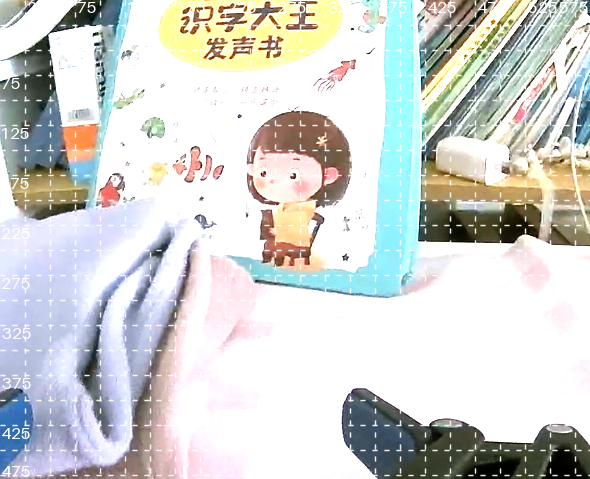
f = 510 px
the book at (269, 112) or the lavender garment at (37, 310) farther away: the book
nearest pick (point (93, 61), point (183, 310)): point (183, 310)
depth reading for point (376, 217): 316 mm
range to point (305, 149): 331 mm
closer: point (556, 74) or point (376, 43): point (376, 43)
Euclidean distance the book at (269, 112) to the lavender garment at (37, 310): 207 mm
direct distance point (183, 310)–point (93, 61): 279 mm
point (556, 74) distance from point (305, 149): 268 mm
